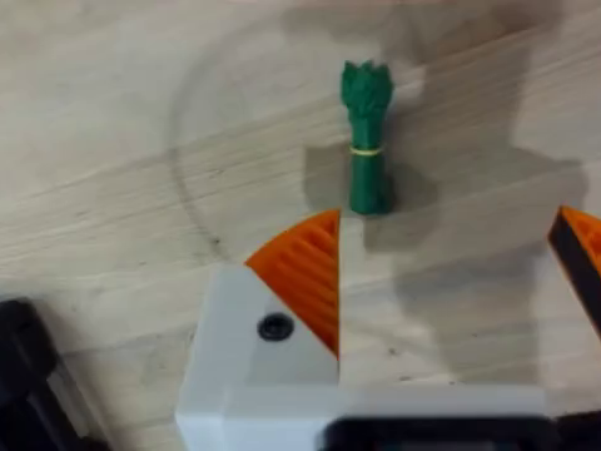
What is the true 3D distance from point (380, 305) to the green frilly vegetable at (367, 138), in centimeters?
That's roughly 12.3 cm.

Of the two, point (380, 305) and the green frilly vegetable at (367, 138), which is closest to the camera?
The green frilly vegetable at (367, 138) is nearer.

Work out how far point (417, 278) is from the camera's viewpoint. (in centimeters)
It's about 31.7 cm away.

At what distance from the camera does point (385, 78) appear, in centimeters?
Its depth is about 26.8 cm.

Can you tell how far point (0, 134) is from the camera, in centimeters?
The depth is 35.9 cm.

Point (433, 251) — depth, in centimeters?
31.0 cm.

